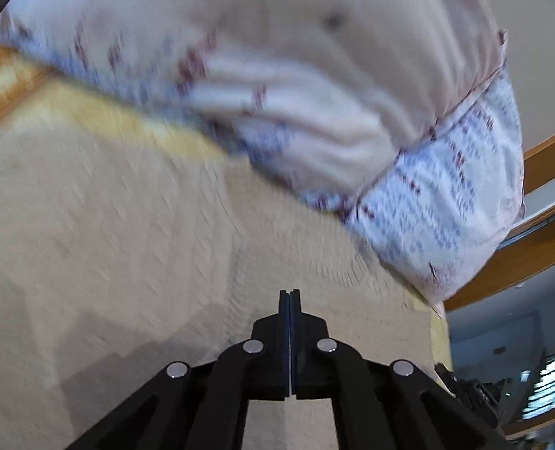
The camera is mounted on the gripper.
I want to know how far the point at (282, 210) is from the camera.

0.226 m

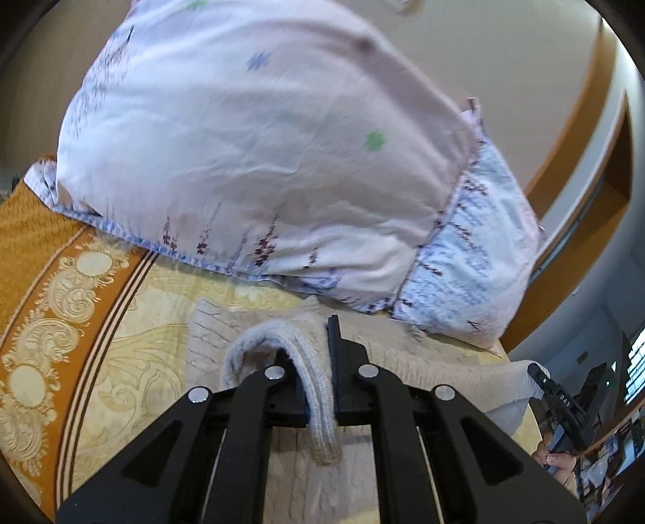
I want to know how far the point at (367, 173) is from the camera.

0.237 m

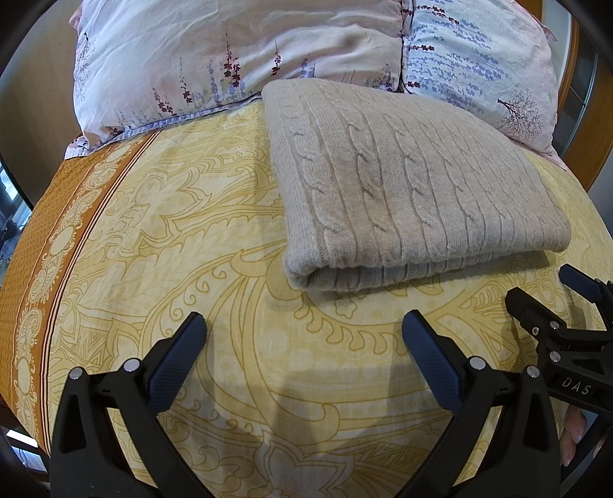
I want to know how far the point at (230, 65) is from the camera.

0.204 m

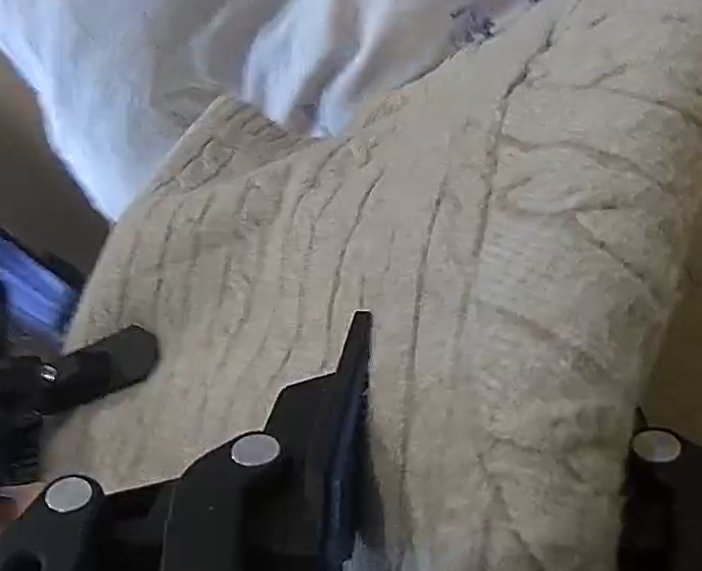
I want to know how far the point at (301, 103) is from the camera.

0.353 m

